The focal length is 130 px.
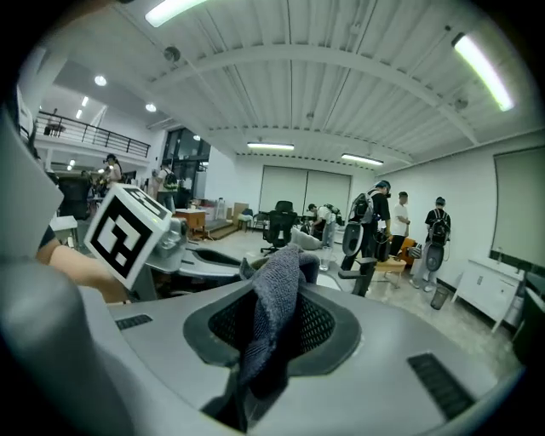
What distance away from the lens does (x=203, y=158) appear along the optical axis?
486.0 centimetres

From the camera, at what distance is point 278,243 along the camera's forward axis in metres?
2.366

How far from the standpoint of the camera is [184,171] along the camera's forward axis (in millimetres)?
5082

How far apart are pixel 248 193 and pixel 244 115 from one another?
110.00 inches

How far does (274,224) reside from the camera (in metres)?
2.268

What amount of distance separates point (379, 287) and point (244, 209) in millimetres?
4377

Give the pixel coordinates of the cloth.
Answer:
(272,298)

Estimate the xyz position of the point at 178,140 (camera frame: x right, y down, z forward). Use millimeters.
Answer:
(-4602, -3694, 4886)

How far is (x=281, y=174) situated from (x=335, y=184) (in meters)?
2.003

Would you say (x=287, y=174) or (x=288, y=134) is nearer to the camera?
(x=288, y=134)

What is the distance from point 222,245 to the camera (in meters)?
2.956

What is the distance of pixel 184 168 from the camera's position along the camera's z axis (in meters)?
5.060

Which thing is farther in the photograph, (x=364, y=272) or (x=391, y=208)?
(x=391, y=208)

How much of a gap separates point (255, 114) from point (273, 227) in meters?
2.312

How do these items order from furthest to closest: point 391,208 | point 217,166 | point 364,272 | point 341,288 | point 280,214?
point 217,166 > point 391,208 > point 280,214 > point 341,288 > point 364,272

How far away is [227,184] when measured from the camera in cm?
474.7

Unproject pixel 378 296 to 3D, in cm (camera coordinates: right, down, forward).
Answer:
(154.3, 117.3, 138.1)

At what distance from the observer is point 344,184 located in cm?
432.5
